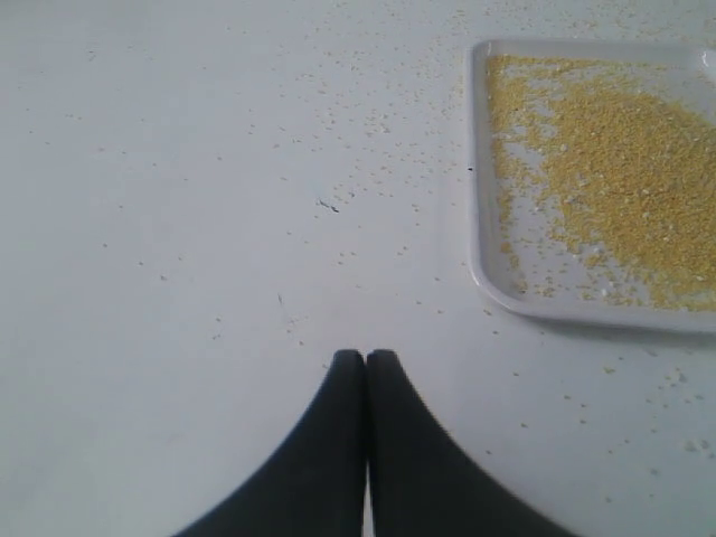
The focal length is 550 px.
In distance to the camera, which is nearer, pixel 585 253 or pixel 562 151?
pixel 585 253

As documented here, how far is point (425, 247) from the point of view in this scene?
0.985 ft

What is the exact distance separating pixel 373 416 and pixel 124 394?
190mm

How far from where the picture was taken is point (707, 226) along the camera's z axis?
0.30m

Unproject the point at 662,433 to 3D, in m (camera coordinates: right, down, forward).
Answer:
(0.126, 0.078, 0.228)

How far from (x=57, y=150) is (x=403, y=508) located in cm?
37.2

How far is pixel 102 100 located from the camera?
0.40 metres

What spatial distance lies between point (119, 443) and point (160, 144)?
0.673 ft

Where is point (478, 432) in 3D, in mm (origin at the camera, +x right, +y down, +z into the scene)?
(51, 78, 229)

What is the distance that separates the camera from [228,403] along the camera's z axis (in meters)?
0.24

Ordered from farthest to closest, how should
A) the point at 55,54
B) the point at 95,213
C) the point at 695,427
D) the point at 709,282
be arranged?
the point at 55,54
the point at 95,213
the point at 709,282
the point at 695,427

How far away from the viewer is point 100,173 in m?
0.35

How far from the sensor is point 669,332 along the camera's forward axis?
263 mm

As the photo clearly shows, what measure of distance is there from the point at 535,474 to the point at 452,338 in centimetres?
6.8

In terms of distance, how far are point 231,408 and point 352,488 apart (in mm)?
179

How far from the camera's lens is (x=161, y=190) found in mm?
336

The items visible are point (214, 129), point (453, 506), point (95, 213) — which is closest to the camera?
point (453, 506)

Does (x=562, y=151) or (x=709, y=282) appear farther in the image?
(x=562, y=151)

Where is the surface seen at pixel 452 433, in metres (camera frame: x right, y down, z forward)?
(0.040, 0.078, 0.228)

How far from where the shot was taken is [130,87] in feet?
1.36

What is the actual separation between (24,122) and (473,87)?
0.32 meters

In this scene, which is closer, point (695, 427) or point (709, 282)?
point (695, 427)

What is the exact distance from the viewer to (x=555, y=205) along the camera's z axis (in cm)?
31.4
